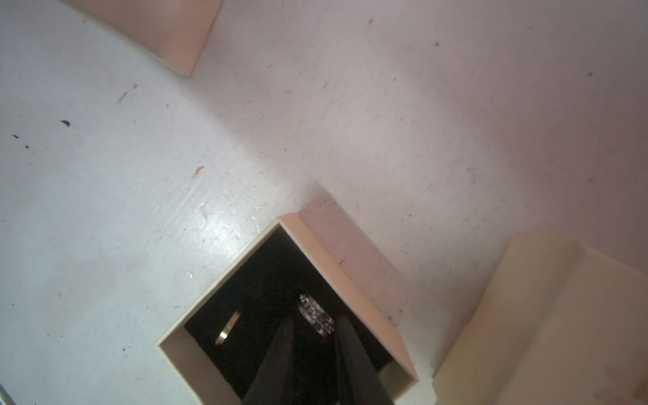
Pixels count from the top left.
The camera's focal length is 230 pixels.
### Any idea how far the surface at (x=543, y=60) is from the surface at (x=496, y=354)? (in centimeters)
Approximately 13.2 cm

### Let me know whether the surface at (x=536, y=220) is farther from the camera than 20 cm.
No

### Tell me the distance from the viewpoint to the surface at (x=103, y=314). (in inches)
Approximately 5.9 in

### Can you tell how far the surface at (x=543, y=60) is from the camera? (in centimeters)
Approximately 11.4 cm

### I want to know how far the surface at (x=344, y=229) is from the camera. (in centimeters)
Approximately 12.8 cm

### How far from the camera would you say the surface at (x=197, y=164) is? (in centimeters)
Approximately 13.8 cm

